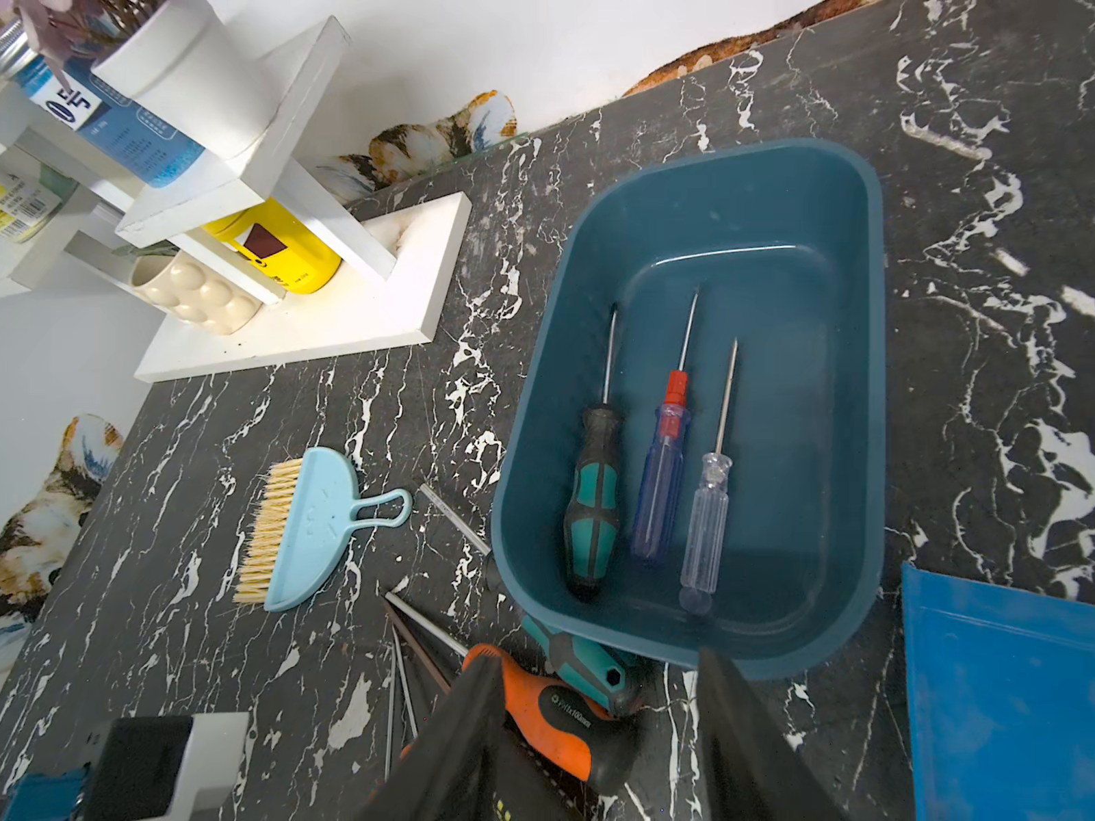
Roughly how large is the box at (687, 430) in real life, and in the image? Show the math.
True size ~ 25.4 cm
Opposite edges: (685, 667), (690, 159)
Apparent size = sqrt((690 - 685)**2 + (667 - 159)**2) = 508 px
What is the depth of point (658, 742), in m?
0.219
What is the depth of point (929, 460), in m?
0.221
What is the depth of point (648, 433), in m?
0.281
